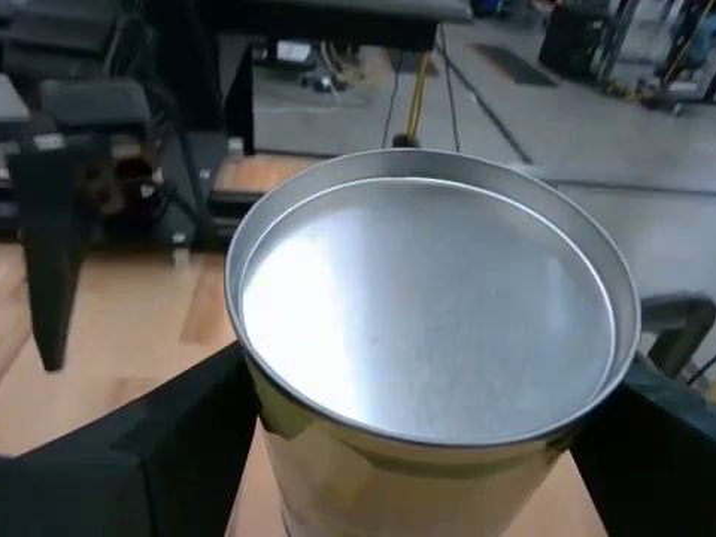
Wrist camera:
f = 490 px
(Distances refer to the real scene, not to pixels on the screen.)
The spot at x=713, y=240 and the spot at x=654, y=476 are 263 centimetres apart.
From the viewpoint of this photo, the spot at x=654, y=476 is 7 centimetres away.
The front-to-back separation from the spot at x=652, y=209 back to the spot at x=613, y=154 is 50 centimetres.
The spot at x=484, y=54 lies at roughly 434 centimetres from the camera.
The estimated depth of the spot at x=312, y=513 from the camera is 10 centimetres.
